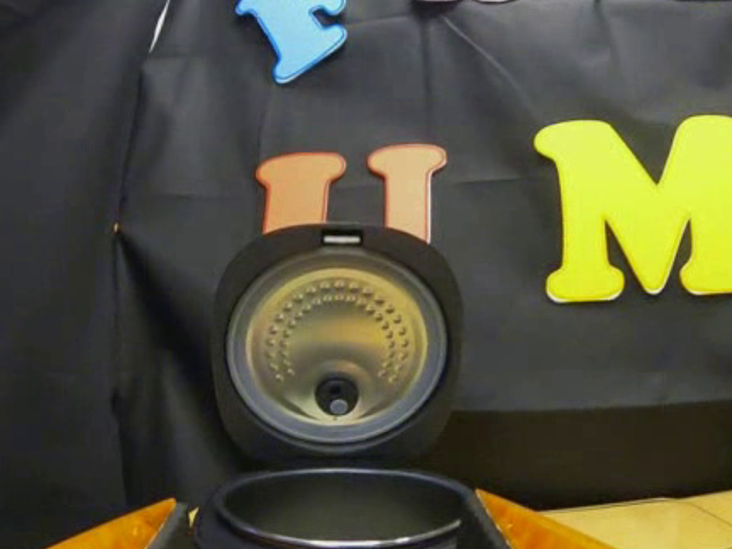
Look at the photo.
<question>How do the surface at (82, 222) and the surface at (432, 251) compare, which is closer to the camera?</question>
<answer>The surface at (432, 251).</answer>
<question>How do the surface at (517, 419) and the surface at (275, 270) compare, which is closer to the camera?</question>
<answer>The surface at (275, 270).</answer>
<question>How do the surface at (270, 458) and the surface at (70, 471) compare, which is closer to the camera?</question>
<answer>The surface at (270, 458).</answer>
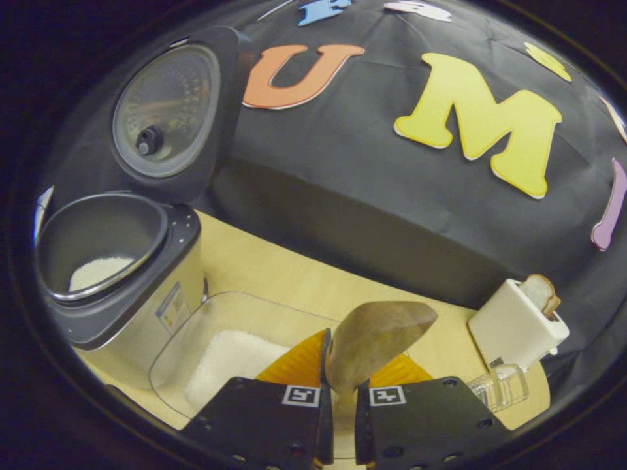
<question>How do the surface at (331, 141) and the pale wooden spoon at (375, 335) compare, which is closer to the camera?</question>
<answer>The pale wooden spoon at (375, 335).</answer>
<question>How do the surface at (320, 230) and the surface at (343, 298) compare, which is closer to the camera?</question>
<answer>The surface at (343, 298).</answer>
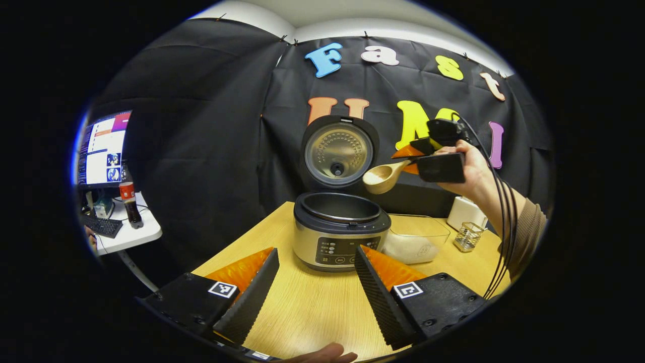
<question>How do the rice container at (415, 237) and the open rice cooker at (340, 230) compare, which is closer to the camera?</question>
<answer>The open rice cooker.</answer>
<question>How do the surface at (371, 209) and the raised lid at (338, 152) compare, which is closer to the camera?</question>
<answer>The surface at (371, 209).</answer>
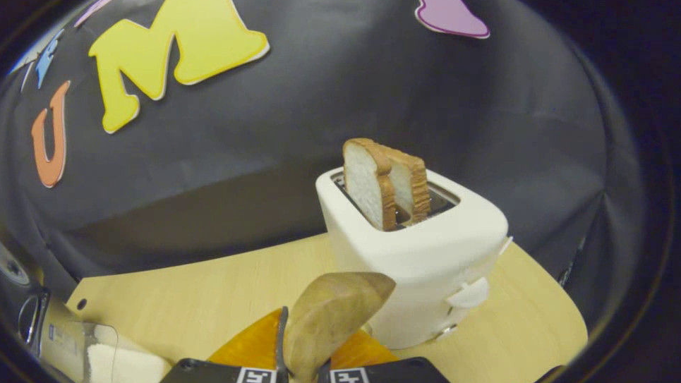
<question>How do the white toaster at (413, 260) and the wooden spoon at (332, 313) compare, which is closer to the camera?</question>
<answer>The wooden spoon.</answer>
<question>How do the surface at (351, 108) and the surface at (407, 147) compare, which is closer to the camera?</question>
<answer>The surface at (351, 108).</answer>
